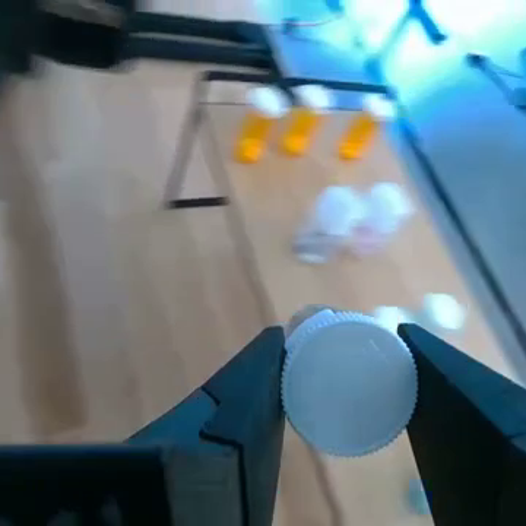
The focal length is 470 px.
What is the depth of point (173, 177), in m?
0.547
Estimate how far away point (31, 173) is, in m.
0.477
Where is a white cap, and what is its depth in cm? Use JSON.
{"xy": [348, 370], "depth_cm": 8.9}
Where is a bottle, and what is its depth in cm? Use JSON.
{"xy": [326, 233], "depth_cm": 34.3}
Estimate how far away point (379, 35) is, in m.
2.805
